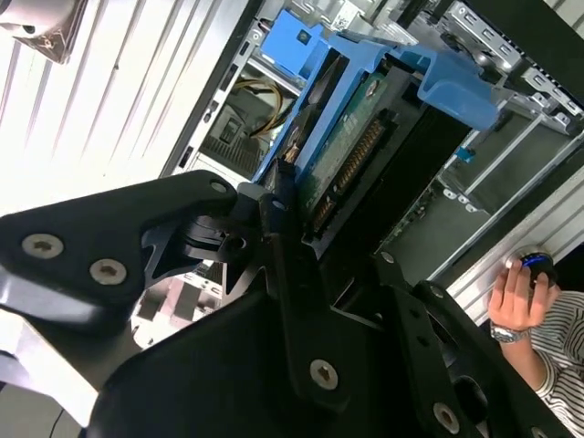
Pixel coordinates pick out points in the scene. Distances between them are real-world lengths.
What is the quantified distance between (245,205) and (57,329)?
0.209 feet

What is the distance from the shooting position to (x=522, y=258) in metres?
0.615

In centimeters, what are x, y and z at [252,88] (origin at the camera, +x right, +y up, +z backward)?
(-5.1, 17.3, -48.7)

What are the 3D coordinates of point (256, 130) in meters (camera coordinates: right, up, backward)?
(-0.045, 0.117, -0.492)

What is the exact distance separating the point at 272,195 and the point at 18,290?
0.250 feet

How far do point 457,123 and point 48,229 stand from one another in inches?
4.08

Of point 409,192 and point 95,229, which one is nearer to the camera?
point 95,229

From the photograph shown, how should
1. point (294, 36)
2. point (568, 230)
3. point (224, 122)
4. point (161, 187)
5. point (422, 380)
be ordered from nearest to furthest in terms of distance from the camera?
point (422, 380)
point (161, 187)
point (294, 36)
point (224, 122)
point (568, 230)

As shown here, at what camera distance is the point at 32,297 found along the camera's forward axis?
6.1 cm

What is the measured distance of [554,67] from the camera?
1.051 feet

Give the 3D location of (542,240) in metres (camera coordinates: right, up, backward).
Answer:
(0.436, -0.040, -0.619)

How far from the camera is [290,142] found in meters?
0.181

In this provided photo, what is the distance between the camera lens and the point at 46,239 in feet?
0.220

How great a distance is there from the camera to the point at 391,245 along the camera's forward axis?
23.35 inches

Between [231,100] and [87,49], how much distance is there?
19.9cm

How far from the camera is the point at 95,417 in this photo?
2.04 inches

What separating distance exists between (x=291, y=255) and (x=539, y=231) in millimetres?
671

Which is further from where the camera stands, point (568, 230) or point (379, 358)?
point (568, 230)

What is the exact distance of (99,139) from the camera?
1.751 feet

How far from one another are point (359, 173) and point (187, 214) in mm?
53

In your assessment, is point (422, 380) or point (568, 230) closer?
point (422, 380)

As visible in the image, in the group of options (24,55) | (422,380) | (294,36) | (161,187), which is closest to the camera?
(422,380)

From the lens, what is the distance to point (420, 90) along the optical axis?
0.319 ft
